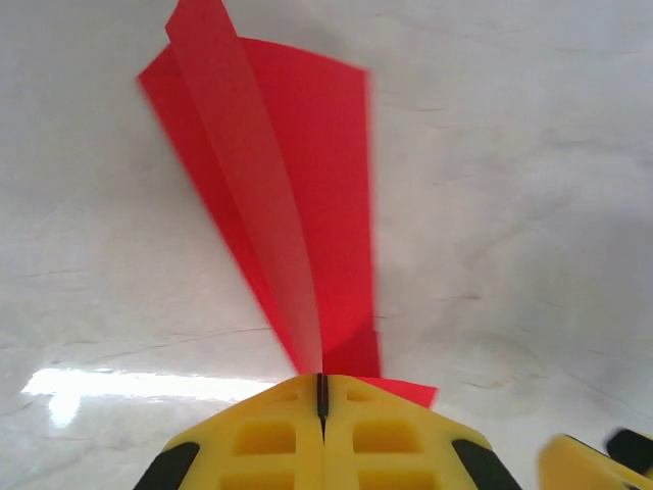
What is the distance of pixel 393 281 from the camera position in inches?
6.84

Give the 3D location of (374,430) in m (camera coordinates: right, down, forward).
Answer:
(0.009, 0.032, 0.069)

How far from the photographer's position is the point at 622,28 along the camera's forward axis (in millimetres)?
186

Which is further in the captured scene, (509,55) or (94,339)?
(509,55)

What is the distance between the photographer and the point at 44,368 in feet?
0.448

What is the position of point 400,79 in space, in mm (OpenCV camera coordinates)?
(31, -65, 156)

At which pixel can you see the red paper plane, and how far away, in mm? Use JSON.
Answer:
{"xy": [307, 184], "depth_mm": 157}

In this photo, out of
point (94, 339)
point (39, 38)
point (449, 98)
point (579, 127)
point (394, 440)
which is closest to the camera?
point (394, 440)

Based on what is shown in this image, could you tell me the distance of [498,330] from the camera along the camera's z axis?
19.8 centimetres

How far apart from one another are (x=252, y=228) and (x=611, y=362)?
0.225m

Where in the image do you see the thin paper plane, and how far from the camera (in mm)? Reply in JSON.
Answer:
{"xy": [297, 204], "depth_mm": 158}

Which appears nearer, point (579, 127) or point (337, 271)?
point (337, 271)

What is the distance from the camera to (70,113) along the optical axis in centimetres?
12.5

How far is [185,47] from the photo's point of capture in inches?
5.09

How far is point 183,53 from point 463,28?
11.0 cm

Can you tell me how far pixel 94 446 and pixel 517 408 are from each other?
0.663ft

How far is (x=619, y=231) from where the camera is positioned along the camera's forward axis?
0.212 meters

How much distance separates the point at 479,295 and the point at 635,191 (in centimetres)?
10.7

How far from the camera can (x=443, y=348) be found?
0.623ft
